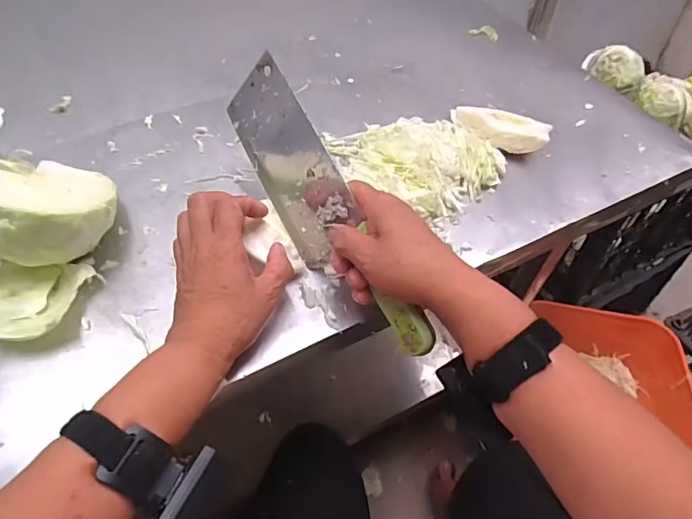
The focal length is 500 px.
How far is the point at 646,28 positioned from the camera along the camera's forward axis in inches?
68.75

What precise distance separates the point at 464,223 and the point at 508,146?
125mm

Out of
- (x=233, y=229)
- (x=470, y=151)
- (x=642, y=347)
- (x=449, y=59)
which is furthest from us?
(x=642, y=347)

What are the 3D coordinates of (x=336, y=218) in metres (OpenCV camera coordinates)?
(-0.008, -0.035, 0.415)

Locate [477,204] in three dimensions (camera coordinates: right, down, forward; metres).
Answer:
(0.135, -0.056, 0.512)

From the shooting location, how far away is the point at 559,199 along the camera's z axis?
0.52 m

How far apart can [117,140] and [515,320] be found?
47.7 centimetres

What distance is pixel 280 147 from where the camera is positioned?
0.45m

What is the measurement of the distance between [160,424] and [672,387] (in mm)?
922

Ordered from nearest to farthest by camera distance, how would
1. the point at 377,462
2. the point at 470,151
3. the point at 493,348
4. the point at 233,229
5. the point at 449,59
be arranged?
the point at 493,348 → the point at 233,229 → the point at 470,151 → the point at 449,59 → the point at 377,462

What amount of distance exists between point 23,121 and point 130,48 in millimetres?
195

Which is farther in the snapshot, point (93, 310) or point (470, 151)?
point (470, 151)

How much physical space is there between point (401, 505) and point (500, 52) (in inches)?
34.99

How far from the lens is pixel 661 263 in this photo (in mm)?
1153

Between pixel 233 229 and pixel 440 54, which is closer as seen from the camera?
pixel 233 229

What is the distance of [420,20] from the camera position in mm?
740

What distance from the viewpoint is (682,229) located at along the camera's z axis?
1100 millimetres

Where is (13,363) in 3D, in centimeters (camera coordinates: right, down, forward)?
(-25.9, 8.1, 38.3)

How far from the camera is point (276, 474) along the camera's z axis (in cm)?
59.7

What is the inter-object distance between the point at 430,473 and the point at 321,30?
0.89 meters

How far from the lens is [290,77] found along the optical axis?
647 mm

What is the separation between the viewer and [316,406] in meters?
0.93

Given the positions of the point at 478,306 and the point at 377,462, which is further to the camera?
the point at 377,462
